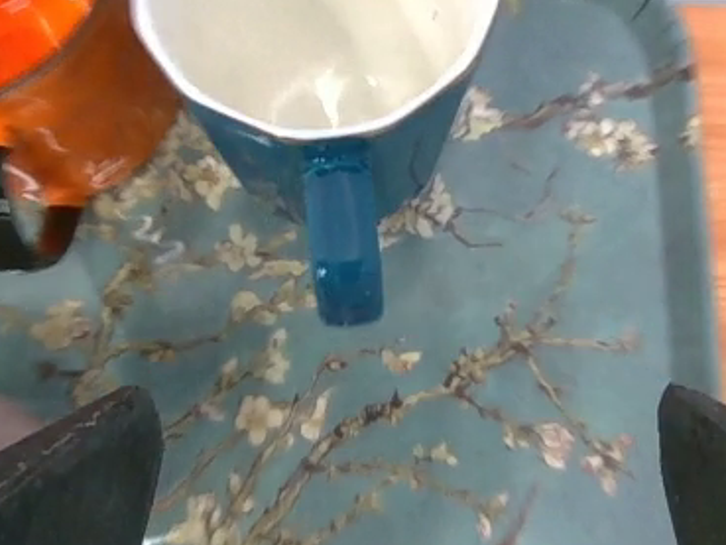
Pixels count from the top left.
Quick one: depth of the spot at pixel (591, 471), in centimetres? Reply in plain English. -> The estimated depth of the spot at pixel (591, 471) from the camera is 27.4 cm.
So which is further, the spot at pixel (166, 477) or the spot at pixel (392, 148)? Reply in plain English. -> Of the spot at pixel (166, 477) and the spot at pixel (392, 148), the camera is farther from the spot at pixel (166, 477).
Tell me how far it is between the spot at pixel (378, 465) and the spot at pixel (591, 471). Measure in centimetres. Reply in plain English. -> Straight-line distance, the spot at pixel (378, 465) to the spot at pixel (591, 471): 7.1 cm.
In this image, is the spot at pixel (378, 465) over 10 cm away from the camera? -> yes
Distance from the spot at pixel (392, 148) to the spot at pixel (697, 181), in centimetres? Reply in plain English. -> The distance of the spot at pixel (697, 181) from the spot at pixel (392, 148) is about 13.7 cm.
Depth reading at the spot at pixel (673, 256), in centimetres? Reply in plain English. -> From where the picture was taken, the spot at pixel (673, 256) is about 28.6 cm away.
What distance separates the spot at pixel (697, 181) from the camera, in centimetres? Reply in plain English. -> The spot at pixel (697, 181) has a depth from the camera of 28.1 cm.
